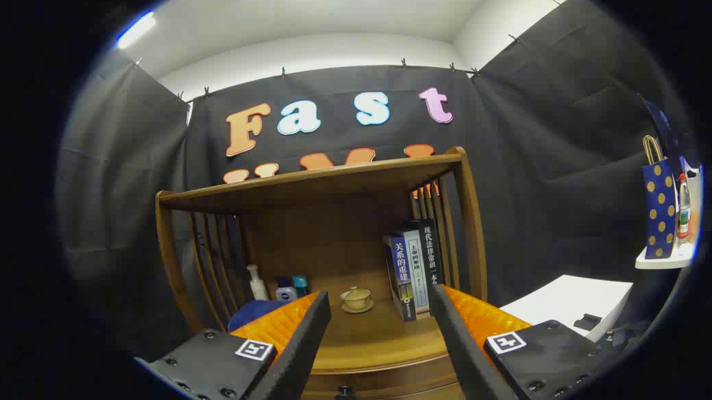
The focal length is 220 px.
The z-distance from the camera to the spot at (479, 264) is 314 millimeters.
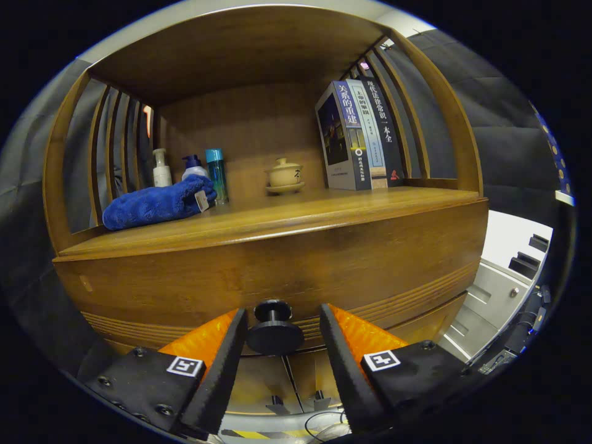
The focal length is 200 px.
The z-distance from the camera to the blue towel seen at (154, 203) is 253 millimeters.
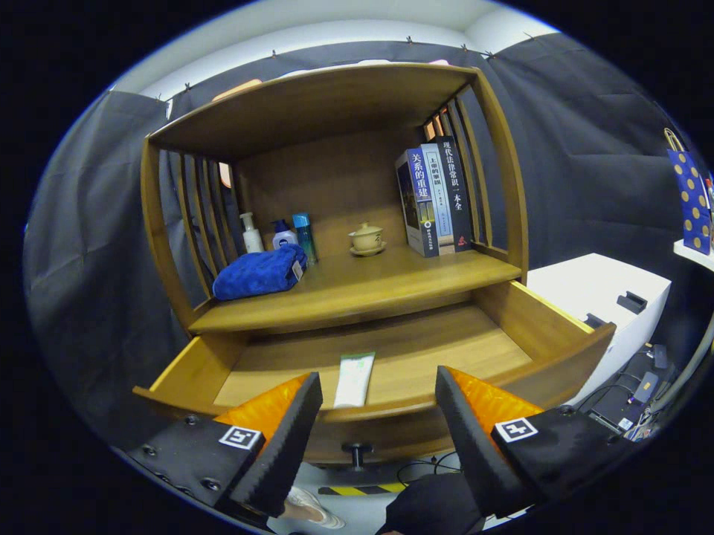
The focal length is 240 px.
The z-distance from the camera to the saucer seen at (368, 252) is 620 millimeters.
